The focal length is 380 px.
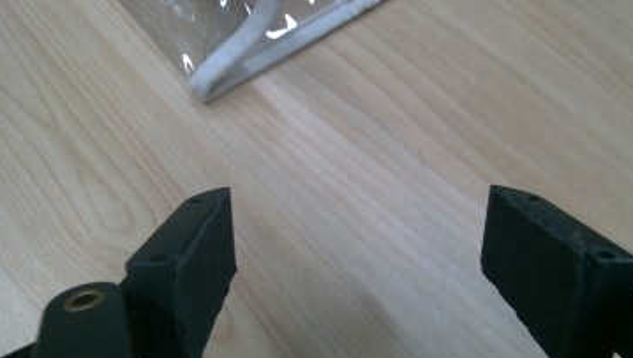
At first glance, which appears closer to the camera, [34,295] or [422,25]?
[34,295]

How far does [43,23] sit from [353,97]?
0.457 feet

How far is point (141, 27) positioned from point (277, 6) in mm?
73

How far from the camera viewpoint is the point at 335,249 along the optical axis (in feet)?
0.46

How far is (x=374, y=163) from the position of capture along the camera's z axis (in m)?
0.16

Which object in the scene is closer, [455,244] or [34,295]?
[34,295]

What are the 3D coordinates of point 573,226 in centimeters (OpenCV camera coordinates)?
(5.0, 0.9, 7.3)

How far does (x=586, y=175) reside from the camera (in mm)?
170

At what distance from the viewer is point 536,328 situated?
7.5 centimetres

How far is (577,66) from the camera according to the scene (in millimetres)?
203

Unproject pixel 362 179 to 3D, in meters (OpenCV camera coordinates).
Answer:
(0.019, 0.000, 0.155)

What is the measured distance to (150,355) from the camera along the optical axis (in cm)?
6.7

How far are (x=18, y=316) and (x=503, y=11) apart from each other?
25.9 cm

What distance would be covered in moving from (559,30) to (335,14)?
131 mm

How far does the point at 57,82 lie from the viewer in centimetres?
15.8

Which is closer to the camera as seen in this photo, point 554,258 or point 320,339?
point 554,258

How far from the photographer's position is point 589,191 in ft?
0.55
